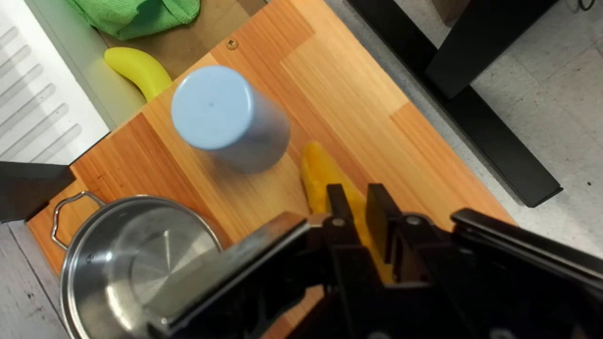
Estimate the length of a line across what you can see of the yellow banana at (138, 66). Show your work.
Real span ≈ 3.1 cm
Edge pixels: (128, 78), (149, 55)
Apparent span = sqrt((149 - 128)^2 + (78 - 55)^2) = 31 px
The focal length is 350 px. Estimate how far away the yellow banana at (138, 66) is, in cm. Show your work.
Depth = focal length * real span / apparent span = 350 * 3.1 / 31 = 35.0 cm
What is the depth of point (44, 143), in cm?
24.9
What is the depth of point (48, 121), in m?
0.250
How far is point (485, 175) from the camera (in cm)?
83.0
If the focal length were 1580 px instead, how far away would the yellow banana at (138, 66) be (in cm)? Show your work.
Depth = focal length * real span / apparent span = 1580 * 3.1 / 31 = 158.0 cm
